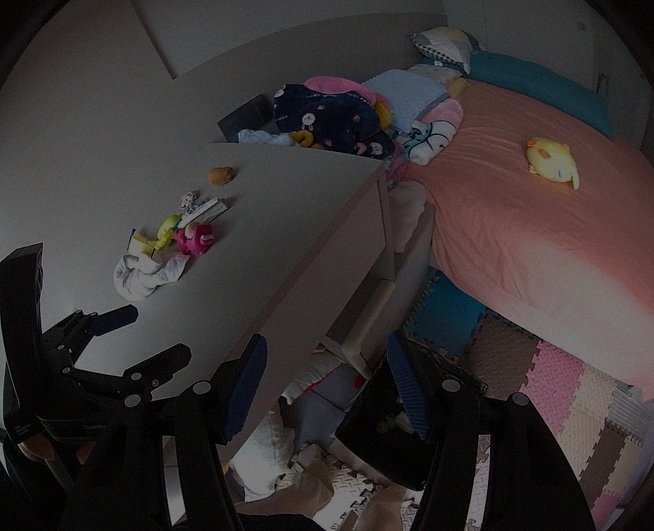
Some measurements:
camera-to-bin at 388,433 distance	0.695m
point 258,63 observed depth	0.513m
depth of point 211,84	0.459m
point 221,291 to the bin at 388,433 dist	0.739m
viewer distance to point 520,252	0.540m
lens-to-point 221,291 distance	0.265m
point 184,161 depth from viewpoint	0.515m
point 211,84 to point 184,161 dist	0.220m
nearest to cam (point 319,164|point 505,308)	point 319,164
